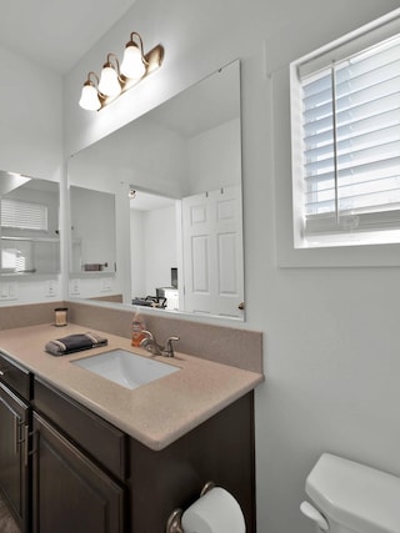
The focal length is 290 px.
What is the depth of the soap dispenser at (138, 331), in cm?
142.4
